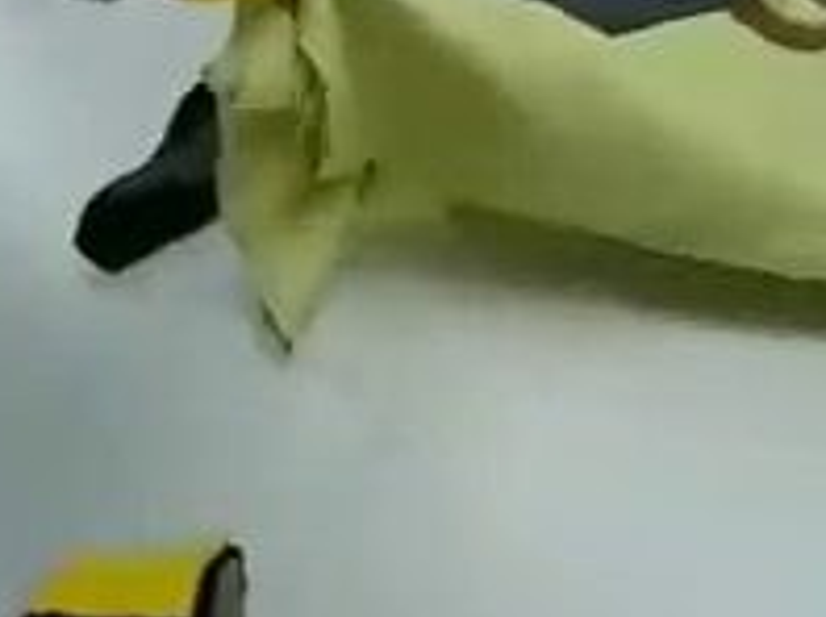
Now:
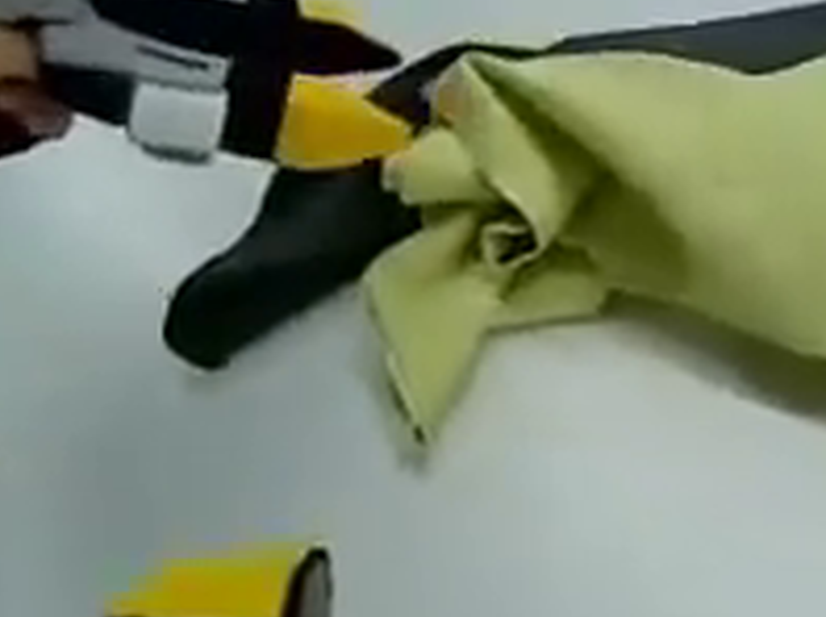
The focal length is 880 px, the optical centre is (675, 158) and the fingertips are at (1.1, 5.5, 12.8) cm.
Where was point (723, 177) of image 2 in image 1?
[547, 110]
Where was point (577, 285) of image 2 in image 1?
[429, 203]
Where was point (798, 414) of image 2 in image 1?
[606, 311]
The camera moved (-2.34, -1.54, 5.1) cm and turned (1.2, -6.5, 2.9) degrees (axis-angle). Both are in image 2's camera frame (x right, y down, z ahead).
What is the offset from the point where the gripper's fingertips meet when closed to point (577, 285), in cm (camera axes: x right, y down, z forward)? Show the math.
Match in image 1: (429, 203)
Lens distortion: small
Without the rotation = (429, 203) rotated by (-1.2, 6.5, -2.9) degrees = (536, 230)
Parallax in y = 230 - 285 = -55 px
Pixels from centre = 230 - 158 = 72 px
Depth = (focal length * move down - pixels from centre * move ahead) / parallax = (880 * (-1.54) - 72 * 5.1) / (-55) = (-1355.2 - 367.2) / (-55) = -1722.4 / (-55) = 31.3 cm
Right of the camera = (x - centre x) * depth / focal length = (577 - 675) * 31.3 / 880 = -3.5 cm
Down from the camera = (y - centre y) * depth / focal length = (285 - 158) * 31.3 / 880 = 4.5 cm
Offset = (right, down, depth) - fingertips = (-3.5, 4.5, 31.3) - (1.1, 5.5, 12.8) = (-4.6, -1.0, 18.5) cm
Would the fingertips close on that exact spot? no
